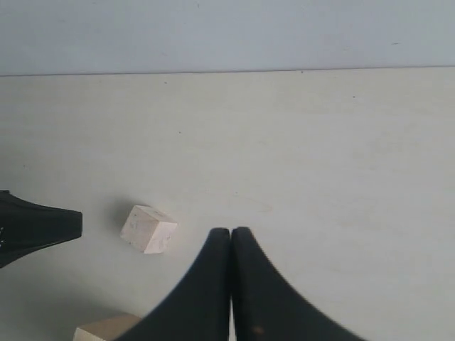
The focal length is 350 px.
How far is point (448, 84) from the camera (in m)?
0.326
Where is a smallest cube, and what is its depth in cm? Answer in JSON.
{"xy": [147, 230], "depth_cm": 37.8}
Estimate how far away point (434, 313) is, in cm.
28.9
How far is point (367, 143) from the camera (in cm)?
34.3
